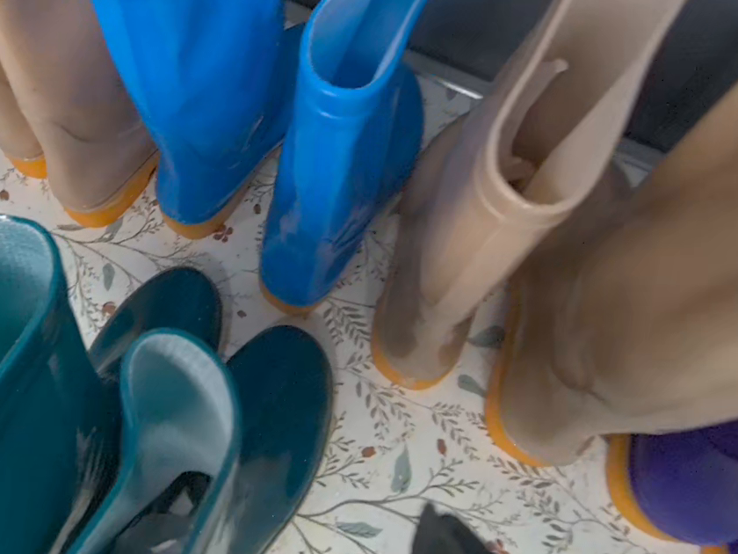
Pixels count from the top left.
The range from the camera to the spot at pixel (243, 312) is 458 millimeters.
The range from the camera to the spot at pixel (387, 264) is 501 millimeters.
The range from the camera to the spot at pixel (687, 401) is 278 millimeters.
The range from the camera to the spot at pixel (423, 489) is 437 millimeters.
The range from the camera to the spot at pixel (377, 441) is 442 millimeters.
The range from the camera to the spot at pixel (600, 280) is 352 millimeters.
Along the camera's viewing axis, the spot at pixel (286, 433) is 392 millimeters out.
